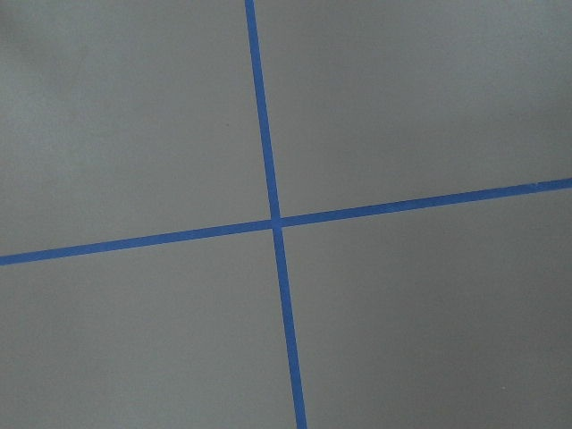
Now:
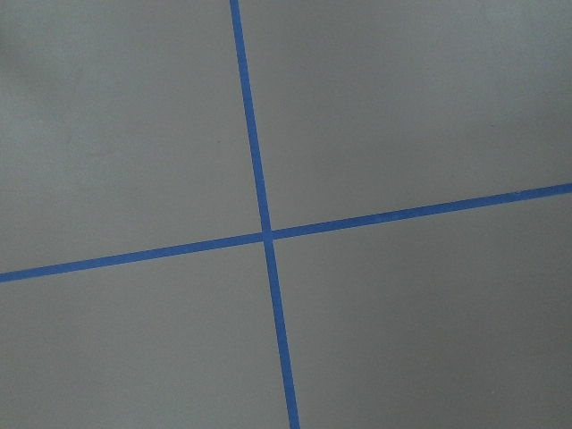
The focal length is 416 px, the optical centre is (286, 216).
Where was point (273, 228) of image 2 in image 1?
[282, 215]
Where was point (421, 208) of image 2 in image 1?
[435, 198]
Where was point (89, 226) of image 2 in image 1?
[93, 209]
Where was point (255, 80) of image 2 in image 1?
[266, 62]
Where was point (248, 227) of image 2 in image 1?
[256, 214]
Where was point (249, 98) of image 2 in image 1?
[260, 81]
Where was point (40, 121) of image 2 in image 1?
[43, 100]
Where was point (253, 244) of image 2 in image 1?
[261, 231]
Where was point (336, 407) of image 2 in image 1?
[343, 399]
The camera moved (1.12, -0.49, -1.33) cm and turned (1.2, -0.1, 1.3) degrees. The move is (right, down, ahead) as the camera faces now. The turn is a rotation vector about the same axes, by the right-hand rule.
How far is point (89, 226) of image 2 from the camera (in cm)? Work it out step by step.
In image 1: (93, 209)
Lens distortion: small
With the camera's turn undone = (93, 209) rotated by (-1.2, 0.1, -1.3) degrees = (94, 222)
Parallax in x = 94 - 89 = 5 px, too small to triangulate
Depth by eye ≈ 46.3 cm
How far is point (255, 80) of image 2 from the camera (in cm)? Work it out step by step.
In image 1: (266, 62)
Lens distortion: small
With the camera's turn undone = (266, 62) rotated by (-1.2, 0.1, -1.3) degrees = (264, 72)
Parallax in x = 264 - 255 = 9 px, too small to triangulate
Depth by eye ≈ 47.3 cm
